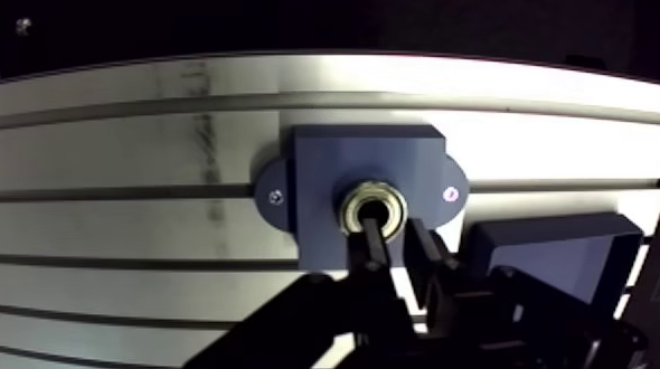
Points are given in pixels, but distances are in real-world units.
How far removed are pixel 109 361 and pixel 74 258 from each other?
0.100 m

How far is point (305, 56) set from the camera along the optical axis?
0.689 ft

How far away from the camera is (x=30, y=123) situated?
8.34 inches

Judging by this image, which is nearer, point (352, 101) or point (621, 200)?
point (352, 101)

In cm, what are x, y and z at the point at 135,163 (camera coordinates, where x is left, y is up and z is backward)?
(10.9, 1.2, -22.4)

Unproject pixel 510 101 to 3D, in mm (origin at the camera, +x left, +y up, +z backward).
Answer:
(-106, 49, -232)

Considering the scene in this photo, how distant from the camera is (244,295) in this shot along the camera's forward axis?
26.4cm

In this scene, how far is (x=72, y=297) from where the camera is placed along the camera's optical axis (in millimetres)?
258

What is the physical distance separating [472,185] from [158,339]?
9.38 inches

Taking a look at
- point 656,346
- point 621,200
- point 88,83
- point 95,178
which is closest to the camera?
point 88,83

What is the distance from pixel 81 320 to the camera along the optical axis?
269 millimetres

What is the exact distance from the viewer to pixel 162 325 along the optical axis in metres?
0.273

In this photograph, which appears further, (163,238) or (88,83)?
(163,238)

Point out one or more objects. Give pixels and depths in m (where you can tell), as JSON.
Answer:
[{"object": "bearing", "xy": [371, 211]}, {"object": "screw", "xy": [275, 196], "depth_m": 0.228}, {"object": "housing", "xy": [327, 170], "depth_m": 0.209}]

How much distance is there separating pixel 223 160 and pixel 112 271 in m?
0.112

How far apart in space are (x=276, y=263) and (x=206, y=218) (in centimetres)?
5.2

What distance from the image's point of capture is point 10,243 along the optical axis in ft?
0.778

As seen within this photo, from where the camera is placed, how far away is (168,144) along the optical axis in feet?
0.727
